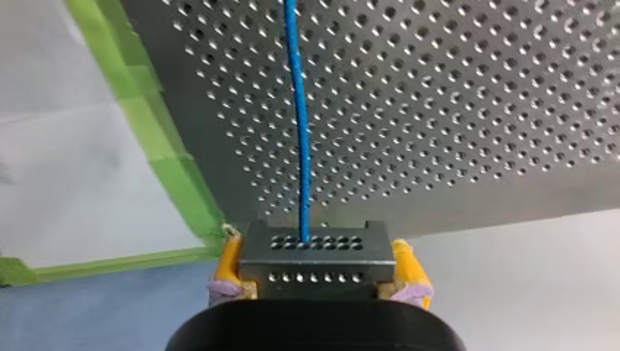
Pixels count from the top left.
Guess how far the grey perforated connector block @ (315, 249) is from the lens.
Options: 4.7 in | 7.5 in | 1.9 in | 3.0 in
4.7 in
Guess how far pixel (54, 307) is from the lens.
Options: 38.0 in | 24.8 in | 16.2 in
24.8 in
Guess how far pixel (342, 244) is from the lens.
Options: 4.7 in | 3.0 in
4.7 in
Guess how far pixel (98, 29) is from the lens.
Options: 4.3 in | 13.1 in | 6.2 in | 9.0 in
13.1 in
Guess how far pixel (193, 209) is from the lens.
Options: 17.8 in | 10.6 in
17.8 in
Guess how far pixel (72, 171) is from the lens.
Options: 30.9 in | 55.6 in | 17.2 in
17.2 in
